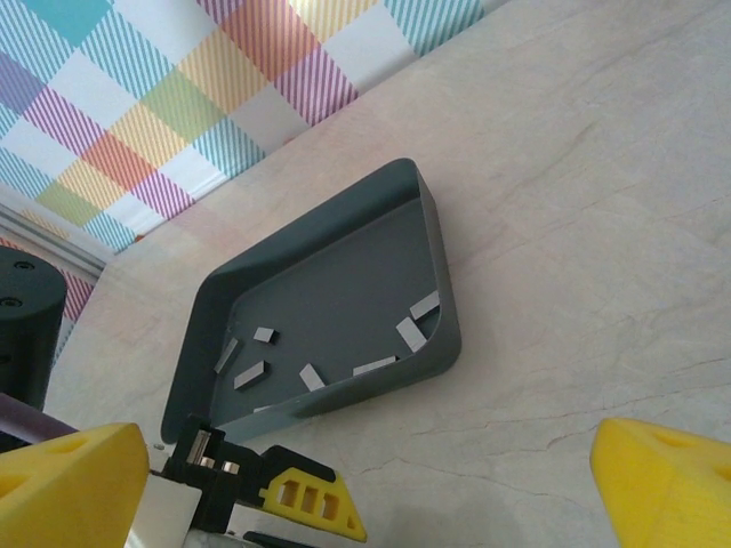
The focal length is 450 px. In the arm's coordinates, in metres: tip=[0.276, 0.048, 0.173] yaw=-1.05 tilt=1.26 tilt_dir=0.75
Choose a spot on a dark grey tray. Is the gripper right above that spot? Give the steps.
Dark grey tray: at (334, 280)
Going straight down, the gripper lands: below the picture
Offset right in the picture ≈ -0.143 m
Offset up in the picture ≈ 0.227 m
Picture right, in the arm's axes = (cos(yaw), sin(yaw)) = (cos(-1.05), sin(-1.05)) = (0.498, -0.867)
Picture up, in the arm's axes = (-sin(yaw), cos(yaw)) = (0.867, 0.498)
Move = offset right · picture right + offset up · picture up = -0.143 · (0.498, -0.867) + 0.227 · (0.867, 0.498) = (0.126, 0.237) m
Target = tip + move = (0.276, 0.048) + (0.126, 0.237) = (0.402, 0.285) m
Length of the move = √(0.126² + 0.237²) = 0.268 m
Lined up (within 0.02 m)? 0.268 ≥ 0.02, so no
